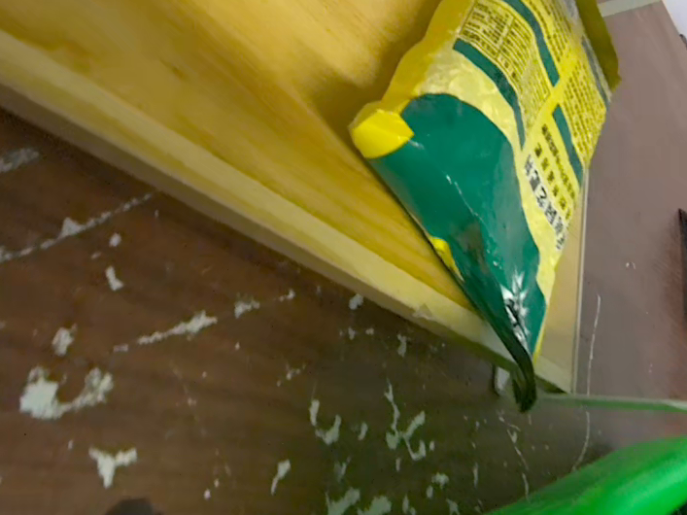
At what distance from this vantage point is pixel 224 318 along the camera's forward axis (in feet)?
0.66

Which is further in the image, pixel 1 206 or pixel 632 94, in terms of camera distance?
pixel 632 94

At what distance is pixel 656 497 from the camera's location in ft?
0.59

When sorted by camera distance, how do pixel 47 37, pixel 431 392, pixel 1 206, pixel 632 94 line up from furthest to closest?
pixel 632 94, pixel 431 392, pixel 1 206, pixel 47 37

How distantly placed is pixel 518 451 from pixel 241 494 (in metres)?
0.16

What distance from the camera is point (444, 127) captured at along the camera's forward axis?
0.19 metres

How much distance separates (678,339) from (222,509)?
0.46 metres

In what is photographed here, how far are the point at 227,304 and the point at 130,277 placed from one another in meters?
0.03

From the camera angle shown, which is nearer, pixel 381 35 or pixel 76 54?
pixel 76 54

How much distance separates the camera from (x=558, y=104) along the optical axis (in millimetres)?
233

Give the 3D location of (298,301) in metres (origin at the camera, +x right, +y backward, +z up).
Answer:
(-0.013, -0.223, -0.012)

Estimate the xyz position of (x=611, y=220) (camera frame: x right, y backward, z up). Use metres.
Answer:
(0.190, -0.442, 0.025)

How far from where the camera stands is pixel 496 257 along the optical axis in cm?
20.2

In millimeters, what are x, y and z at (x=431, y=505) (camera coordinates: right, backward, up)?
(37, -269, -89)

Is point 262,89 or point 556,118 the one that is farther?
point 556,118

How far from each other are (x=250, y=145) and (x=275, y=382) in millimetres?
77

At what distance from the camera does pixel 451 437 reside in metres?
0.28

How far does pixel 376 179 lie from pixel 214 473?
0.09 meters

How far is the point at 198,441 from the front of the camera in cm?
19.5

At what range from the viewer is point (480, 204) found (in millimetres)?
194

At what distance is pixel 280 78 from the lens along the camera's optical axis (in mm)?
179

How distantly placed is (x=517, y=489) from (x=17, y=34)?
0.28 m

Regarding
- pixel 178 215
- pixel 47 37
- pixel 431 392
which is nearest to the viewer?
pixel 47 37
